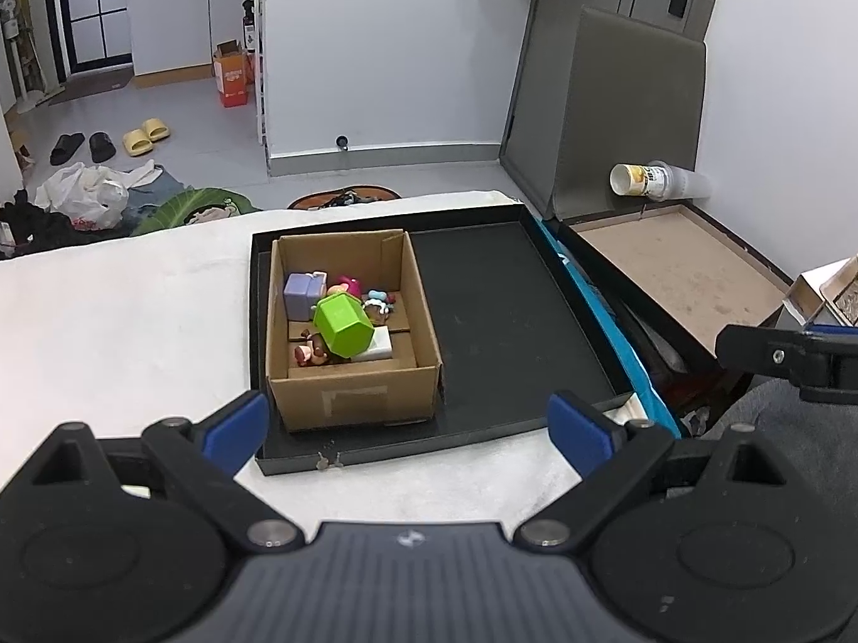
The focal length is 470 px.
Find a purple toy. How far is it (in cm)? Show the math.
Position in the image: (301, 292)
Endpoints: (304, 274), (304, 321)
Span in the image = 321 - 274 = 47 px
Actual span ~ 5.7 cm
Depth = focal length * actual span / span in the image = 470 * 5.7 / 47 = 57.0 cm
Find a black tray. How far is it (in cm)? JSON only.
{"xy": [517, 332], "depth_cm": 58.4}
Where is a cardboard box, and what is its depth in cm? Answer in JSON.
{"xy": [395, 389], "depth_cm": 41.8}
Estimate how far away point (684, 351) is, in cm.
57.3
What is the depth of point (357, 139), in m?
1.673
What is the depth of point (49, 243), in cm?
108.5
